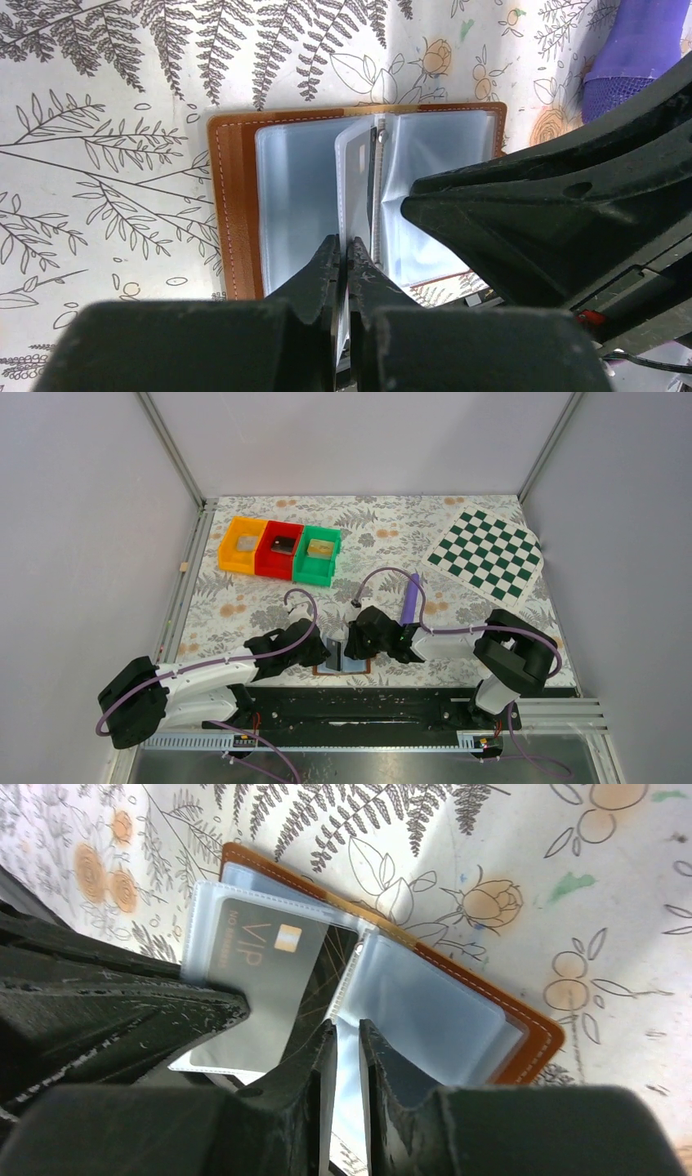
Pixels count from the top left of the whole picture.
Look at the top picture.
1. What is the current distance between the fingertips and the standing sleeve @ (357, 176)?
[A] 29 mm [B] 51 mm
A
